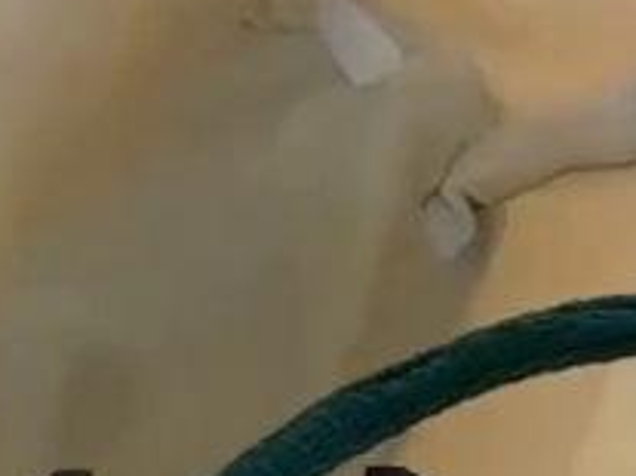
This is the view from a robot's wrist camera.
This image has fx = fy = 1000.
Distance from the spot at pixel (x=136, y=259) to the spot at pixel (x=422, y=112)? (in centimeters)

5.9 centimeters

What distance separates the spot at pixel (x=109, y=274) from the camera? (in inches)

7.5 inches

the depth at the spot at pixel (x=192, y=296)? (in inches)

7.5 inches

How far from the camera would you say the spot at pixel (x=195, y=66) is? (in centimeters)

19.4 centimeters

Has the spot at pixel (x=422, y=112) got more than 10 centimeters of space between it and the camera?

Yes

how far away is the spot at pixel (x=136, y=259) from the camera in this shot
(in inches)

7.6 inches

